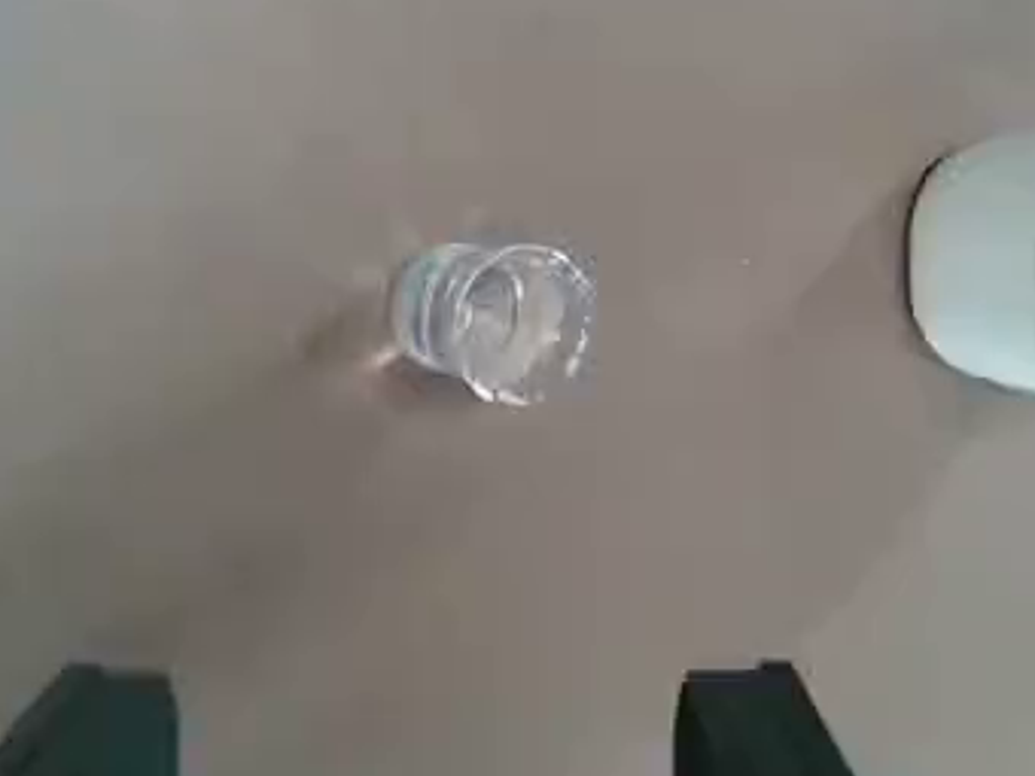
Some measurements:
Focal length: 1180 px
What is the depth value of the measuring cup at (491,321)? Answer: approximately 502 mm
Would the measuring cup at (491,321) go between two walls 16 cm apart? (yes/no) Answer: yes
